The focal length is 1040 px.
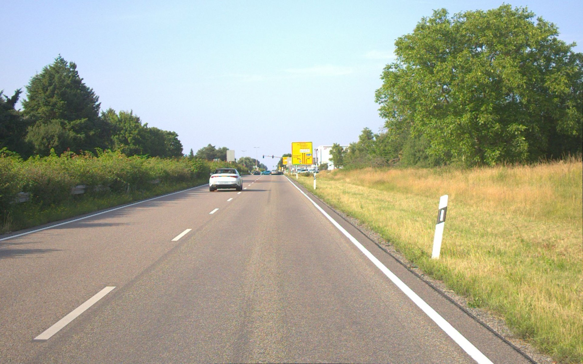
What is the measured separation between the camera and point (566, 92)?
192ft

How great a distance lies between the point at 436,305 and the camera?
11.5 meters

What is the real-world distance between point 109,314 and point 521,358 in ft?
14.1

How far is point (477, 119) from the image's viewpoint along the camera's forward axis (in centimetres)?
5834

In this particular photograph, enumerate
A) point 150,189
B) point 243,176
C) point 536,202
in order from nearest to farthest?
point 536,202 → point 150,189 → point 243,176

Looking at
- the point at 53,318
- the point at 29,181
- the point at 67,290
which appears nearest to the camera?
the point at 53,318

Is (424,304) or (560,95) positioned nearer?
(424,304)

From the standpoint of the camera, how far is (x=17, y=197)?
2521cm

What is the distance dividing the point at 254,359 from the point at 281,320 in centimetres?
200

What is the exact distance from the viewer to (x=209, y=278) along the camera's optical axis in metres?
14.0

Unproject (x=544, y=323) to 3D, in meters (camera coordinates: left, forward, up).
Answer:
(-2.40, 9.79, -1.36)

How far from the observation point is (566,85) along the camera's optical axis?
5830 cm

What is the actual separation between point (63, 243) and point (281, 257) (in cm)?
503

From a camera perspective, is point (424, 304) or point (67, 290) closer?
point (424, 304)

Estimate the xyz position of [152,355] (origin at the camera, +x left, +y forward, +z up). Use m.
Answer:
(1.10, 8.35, -1.42)

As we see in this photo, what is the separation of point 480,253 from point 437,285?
377cm

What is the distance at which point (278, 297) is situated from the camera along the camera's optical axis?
12.0 metres

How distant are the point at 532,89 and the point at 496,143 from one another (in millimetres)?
4394

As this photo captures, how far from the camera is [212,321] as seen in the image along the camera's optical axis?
1011 centimetres

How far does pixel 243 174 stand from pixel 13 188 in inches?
1430

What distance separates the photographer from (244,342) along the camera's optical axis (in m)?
9.00

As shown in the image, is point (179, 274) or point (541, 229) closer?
point (179, 274)

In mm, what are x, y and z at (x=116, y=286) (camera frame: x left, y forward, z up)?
(2162, 12979, -1340)
